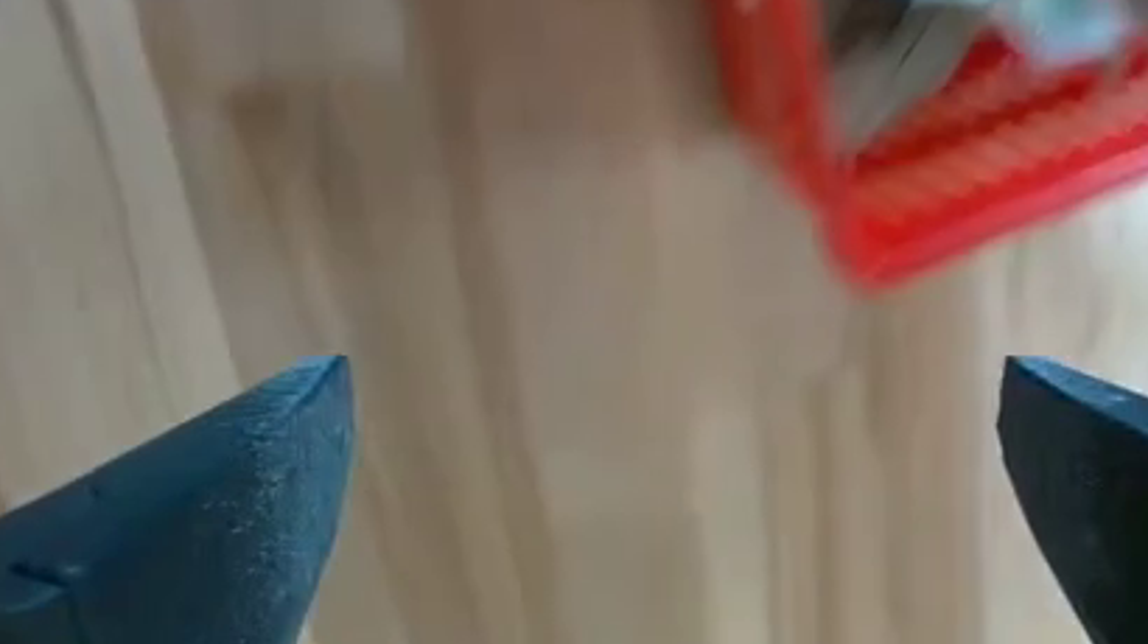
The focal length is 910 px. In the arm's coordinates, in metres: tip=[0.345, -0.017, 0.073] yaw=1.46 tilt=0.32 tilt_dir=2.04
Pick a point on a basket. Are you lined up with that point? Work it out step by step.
Basket: pixel (1009, 9)
Going straight down, the gripper lands at: (545, 255)
Gap right in the picture ≈ 0.083 m
Gap up in the picture ≈ 0.048 m
Picture right, in the arm's axes = (cos(yaw), sin(yaw)) = (cos(1.46), sin(1.46)) = (0.111, 0.994)
Picture up, in the arm's axes = (-sin(yaw), cos(yaw)) = (-0.994, 0.111)
Move = gap right × picture right + gap up × picture up = 0.083 × (0.111, 0.994) + 0.048 × (-0.994, 0.111) = (-0.038, 0.088) m
Target = tip + move = (0.345, -0.017) + (-0.038, 0.088) = (0.307, 0.071) m
Length of the move = √((-0.038)² + 0.088²) = 0.096 m
Lined up (within 0.02 m)? 0.096 ≥ 0.02, so no
